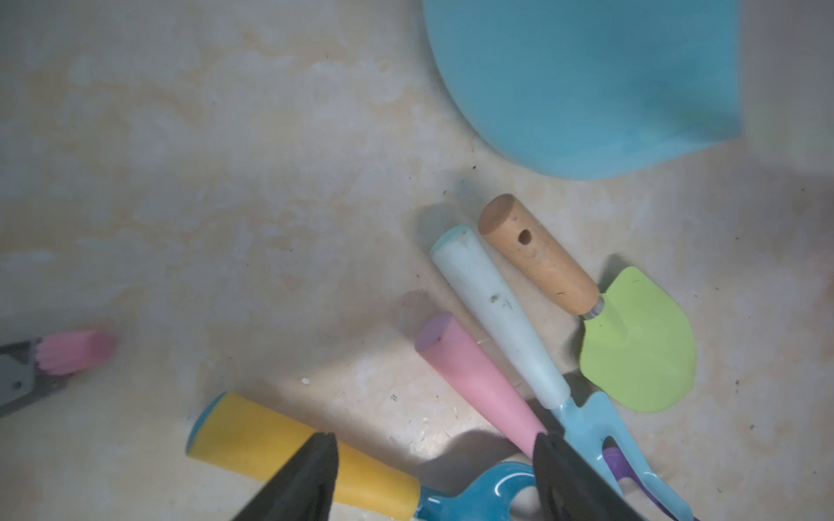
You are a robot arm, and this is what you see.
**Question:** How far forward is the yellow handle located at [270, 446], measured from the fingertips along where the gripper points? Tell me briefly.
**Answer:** 15 millimetres.

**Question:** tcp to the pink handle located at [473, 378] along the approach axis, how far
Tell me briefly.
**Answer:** 42 millimetres more.

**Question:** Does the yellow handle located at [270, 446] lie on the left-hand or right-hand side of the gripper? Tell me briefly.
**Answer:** Looks like left.

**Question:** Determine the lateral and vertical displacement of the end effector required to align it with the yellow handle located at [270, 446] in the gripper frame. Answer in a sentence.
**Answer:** Go 65 millimetres left and 25 millimetres down.

